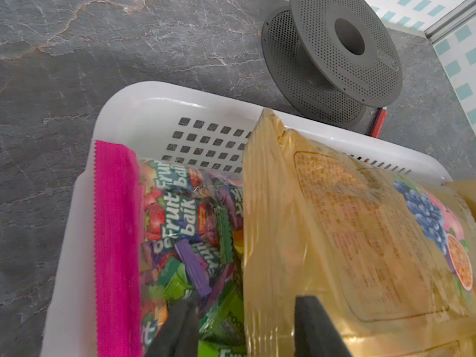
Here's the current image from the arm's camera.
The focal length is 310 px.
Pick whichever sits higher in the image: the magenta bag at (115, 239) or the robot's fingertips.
The magenta bag at (115, 239).

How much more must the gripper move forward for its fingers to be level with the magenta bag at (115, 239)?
4.7 cm.

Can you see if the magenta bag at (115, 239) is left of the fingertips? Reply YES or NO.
YES.

